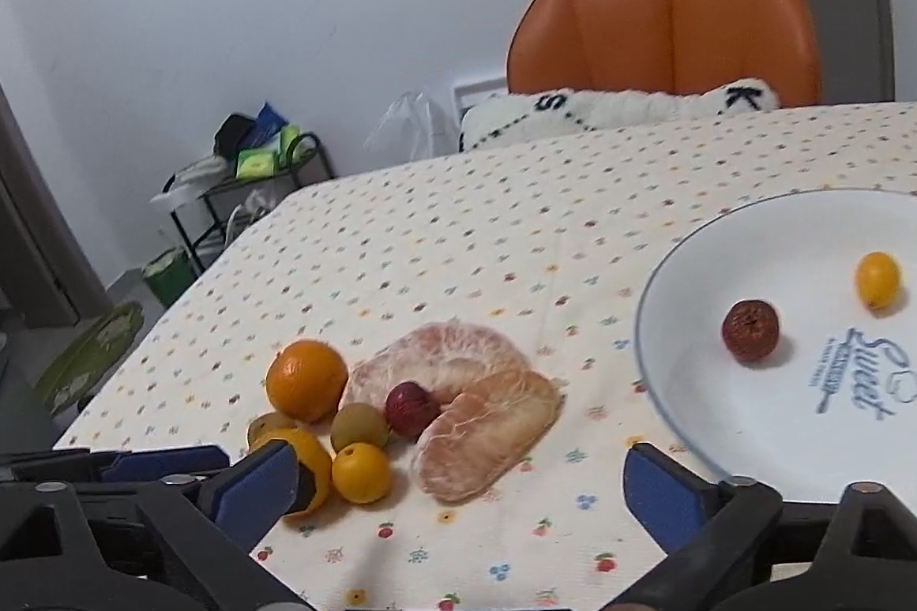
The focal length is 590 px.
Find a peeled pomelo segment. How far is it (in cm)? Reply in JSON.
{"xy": [501, 414], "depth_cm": 24.3}
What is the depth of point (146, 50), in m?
1.89
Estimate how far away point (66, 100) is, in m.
2.10
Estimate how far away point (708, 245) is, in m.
0.26
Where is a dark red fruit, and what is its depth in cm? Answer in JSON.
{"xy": [750, 325], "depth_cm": 22.4}
